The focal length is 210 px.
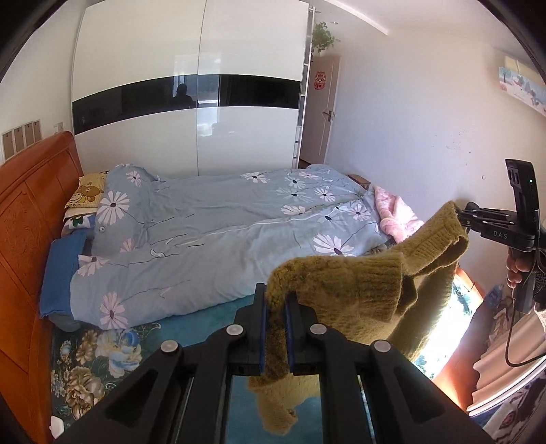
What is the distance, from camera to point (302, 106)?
5.637ft

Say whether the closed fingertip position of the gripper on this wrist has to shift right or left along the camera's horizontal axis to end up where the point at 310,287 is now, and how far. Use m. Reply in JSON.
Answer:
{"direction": "right", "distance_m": 0.020}

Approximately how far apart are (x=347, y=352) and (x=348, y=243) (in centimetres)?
93.8

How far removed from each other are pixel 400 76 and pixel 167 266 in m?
2.71

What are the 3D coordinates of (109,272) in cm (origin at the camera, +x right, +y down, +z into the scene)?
(-59.9, 13.2, 59.5)

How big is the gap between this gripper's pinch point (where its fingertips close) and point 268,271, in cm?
65.2

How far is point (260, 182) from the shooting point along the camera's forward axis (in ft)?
4.77

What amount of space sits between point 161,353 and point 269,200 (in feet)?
3.99

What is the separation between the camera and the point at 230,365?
0.213 feet

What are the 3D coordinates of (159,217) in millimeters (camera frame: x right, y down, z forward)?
(-603, -98, 1014)

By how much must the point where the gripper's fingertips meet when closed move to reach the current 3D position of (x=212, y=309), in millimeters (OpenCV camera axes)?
(-207, 218, 549)

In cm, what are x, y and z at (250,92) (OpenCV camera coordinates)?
(-18.4, -117.7, 143.6)

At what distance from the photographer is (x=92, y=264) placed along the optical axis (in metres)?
0.58

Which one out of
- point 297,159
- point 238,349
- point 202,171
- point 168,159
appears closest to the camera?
point 238,349

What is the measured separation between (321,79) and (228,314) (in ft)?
10.59

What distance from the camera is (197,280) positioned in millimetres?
703

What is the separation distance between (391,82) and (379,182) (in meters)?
1.27

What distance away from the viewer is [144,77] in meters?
0.97

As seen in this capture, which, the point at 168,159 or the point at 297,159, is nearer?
the point at 168,159

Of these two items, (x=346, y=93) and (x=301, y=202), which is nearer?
(x=301, y=202)

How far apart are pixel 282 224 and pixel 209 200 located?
473 mm

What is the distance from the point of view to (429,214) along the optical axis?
6.020 ft

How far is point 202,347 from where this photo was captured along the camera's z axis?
67mm

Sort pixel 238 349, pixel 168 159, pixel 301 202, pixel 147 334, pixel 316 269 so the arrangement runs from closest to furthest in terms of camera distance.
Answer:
pixel 238 349
pixel 316 269
pixel 147 334
pixel 301 202
pixel 168 159

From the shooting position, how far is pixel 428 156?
1658mm

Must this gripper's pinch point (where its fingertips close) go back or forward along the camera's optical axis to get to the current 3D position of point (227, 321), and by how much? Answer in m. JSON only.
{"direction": "forward", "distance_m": 0.519}

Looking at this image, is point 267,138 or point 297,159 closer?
point 267,138
